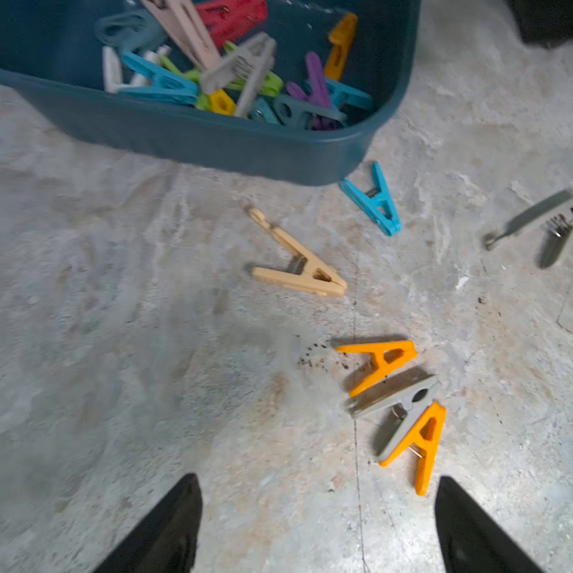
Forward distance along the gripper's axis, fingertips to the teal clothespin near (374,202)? 15.8 centimeters along the approach axis.
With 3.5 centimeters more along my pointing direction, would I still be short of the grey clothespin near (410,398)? Yes.
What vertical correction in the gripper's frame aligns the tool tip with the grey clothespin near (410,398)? Go 4.9 centimeters down.
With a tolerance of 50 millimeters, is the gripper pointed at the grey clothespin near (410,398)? No.
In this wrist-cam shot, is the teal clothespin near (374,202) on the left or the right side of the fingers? Right, I think.
